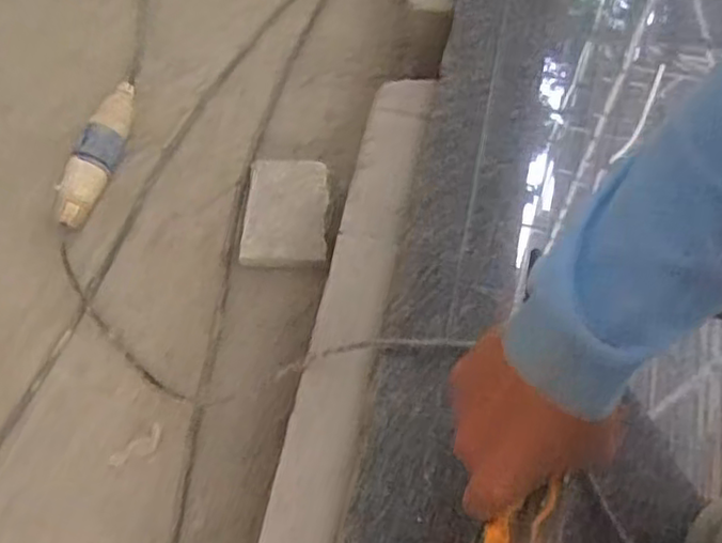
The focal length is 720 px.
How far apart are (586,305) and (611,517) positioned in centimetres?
25.1

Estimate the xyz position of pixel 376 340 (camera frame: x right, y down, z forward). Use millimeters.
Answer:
(13, 56, 586)

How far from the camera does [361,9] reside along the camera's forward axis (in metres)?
1.003

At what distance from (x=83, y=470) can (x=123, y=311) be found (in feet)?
0.574

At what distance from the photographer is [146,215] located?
0.865m

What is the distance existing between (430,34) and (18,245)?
0.567 meters

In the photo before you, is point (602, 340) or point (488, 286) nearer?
point (602, 340)

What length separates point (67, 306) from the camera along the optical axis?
82.0 centimetres

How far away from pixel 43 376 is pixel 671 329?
664 mm

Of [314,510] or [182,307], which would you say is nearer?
[314,510]

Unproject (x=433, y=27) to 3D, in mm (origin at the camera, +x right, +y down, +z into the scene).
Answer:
(93, -316, 931)

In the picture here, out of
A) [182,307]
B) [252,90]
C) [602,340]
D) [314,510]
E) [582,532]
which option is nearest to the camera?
[602,340]

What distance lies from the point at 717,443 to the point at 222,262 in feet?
1.763

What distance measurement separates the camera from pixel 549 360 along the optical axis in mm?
353

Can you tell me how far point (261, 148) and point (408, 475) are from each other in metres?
0.496

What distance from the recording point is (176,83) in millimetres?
947

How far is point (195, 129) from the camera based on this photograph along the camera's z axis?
0.912 m

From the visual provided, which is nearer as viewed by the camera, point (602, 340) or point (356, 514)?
point (602, 340)

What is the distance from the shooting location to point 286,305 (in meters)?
0.820

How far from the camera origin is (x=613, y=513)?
0.525 metres

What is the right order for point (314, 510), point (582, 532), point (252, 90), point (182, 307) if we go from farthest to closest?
point (252, 90)
point (182, 307)
point (314, 510)
point (582, 532)

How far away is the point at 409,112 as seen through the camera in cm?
71.6

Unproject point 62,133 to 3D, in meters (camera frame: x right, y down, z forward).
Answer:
(-0.360, -0.167, 0.867)
